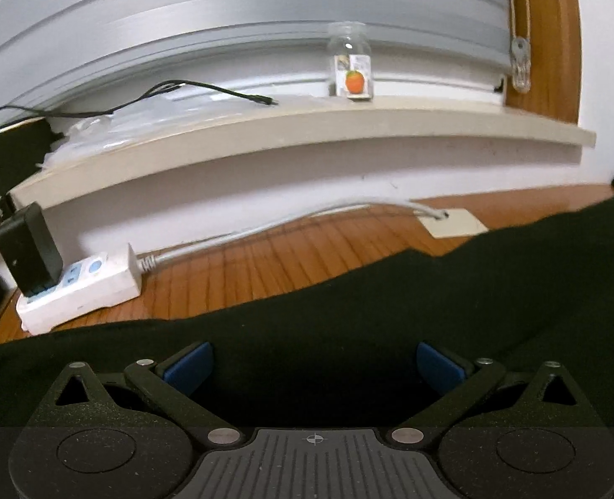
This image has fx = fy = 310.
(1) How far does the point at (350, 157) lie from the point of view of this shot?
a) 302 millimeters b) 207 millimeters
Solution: a)
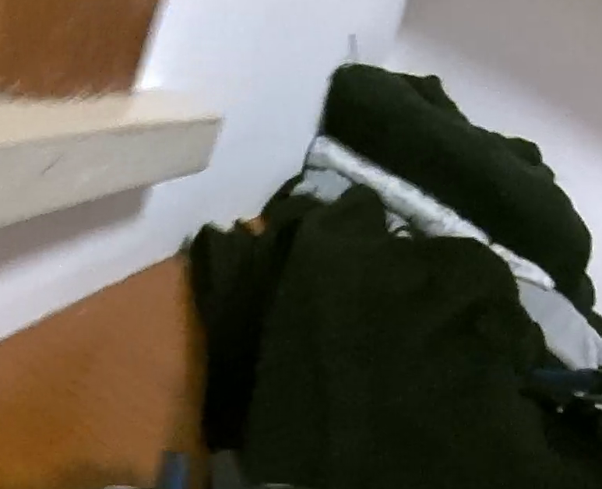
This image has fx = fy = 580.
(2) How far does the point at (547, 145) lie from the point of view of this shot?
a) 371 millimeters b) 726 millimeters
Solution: b)
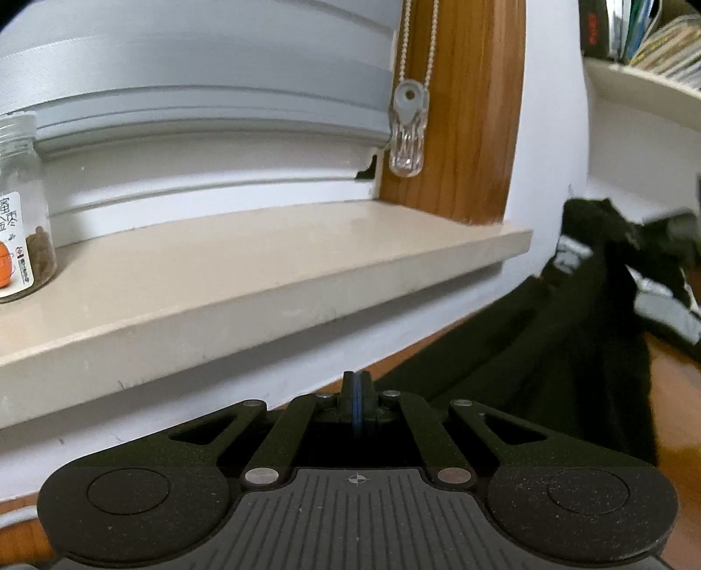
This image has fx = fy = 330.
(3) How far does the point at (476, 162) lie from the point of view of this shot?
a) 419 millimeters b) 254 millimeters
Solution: b)
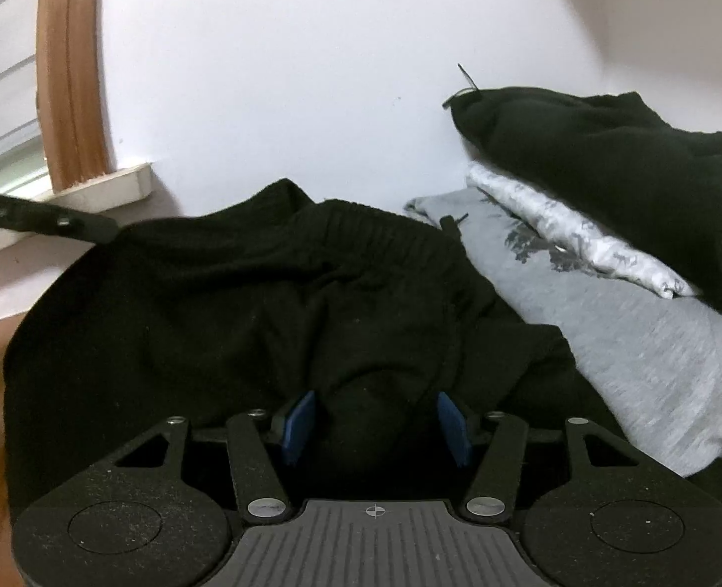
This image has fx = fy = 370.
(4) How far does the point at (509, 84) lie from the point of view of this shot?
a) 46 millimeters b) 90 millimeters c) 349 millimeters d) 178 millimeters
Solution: c)
